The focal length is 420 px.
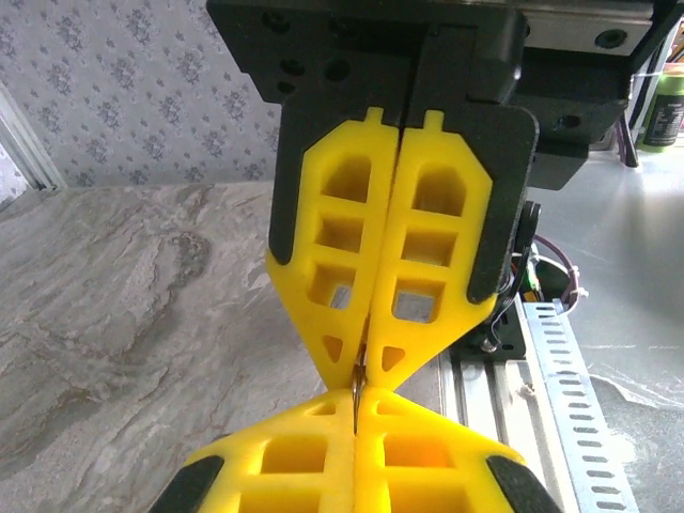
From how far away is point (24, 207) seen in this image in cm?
70.1

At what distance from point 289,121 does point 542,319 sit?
0.404m

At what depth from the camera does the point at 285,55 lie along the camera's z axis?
0.104m

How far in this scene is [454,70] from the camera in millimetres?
84

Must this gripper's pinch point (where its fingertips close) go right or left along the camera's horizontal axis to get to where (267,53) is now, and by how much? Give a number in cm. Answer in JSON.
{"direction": "left", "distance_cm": 2.1}

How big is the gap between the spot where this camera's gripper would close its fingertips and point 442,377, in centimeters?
31.3

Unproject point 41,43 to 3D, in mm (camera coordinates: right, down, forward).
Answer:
(-483, -338, 655)

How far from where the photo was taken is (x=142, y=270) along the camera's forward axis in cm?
54.4

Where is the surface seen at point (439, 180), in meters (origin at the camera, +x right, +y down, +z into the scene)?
(0.020, -0.017, 0.090)

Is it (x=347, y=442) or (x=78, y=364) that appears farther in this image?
(x=78, y=364)

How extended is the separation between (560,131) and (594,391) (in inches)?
12.82

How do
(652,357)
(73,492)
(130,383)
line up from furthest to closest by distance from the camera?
(130,383), (652,357), (73,492)

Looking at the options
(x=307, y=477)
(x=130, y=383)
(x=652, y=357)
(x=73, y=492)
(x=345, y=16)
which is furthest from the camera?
(x=130, y=383)

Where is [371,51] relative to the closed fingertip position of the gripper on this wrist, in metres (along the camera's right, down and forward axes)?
(0.004, -0.082, 0.003)

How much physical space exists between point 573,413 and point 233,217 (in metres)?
0.482

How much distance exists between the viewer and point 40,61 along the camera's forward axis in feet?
2.210

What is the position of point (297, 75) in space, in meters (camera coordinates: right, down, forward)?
(-0.013, -0.049, 0.111)

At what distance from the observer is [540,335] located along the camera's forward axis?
40.9 centimetres

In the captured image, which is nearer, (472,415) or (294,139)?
(294,139)

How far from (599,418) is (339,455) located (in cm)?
36.2

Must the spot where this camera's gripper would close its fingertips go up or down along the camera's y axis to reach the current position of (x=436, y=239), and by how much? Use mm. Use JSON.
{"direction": "up", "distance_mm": 39}

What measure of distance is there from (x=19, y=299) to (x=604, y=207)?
29.89 inches

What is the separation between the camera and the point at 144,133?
0.742 metres

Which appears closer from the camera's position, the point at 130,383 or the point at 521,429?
the point at 521,429

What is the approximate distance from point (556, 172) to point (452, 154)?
0.059m

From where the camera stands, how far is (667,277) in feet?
1.454

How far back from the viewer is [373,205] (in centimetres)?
8.9
